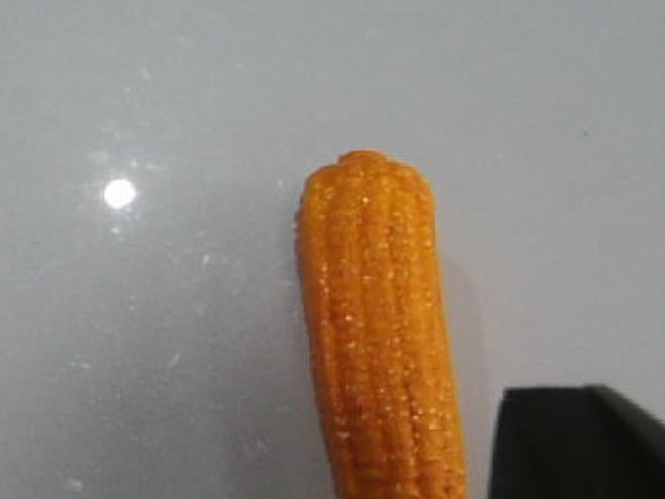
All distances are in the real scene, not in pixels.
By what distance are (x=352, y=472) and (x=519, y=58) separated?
0.185 m

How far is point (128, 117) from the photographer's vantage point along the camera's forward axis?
0.382m

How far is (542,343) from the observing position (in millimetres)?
332

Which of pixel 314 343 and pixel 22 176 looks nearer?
pixel 314 343

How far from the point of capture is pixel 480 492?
0.313 metres

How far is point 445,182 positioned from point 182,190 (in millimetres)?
100

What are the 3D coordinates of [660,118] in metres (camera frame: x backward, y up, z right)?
(-0.366, 0.048, 0.119)

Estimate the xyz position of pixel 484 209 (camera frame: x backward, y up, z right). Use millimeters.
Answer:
(-354, 15, 54)

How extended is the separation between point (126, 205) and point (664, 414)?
0.200m

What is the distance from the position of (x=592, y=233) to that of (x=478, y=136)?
0.179ft

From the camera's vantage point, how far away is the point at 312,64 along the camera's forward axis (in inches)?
15.22

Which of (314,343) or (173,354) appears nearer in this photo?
(314,343)

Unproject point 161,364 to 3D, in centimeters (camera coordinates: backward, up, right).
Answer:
(-33.6, -4.1, -6.1)

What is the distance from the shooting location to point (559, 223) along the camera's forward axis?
35.0cm

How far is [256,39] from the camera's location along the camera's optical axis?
39.4cm

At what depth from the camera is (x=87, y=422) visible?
1.076 ft

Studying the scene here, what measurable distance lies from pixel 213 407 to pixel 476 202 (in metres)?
0.120

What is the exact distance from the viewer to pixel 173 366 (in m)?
0.335

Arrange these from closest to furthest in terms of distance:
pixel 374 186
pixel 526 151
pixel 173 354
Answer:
pixel 374 186
pixel 173 354
pixel 526 151

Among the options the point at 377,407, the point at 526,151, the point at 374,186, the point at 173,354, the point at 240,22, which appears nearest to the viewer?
the point at 377,407

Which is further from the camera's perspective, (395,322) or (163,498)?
(163,498)

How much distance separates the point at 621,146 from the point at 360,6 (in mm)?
118

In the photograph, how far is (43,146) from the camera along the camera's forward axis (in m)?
0.378
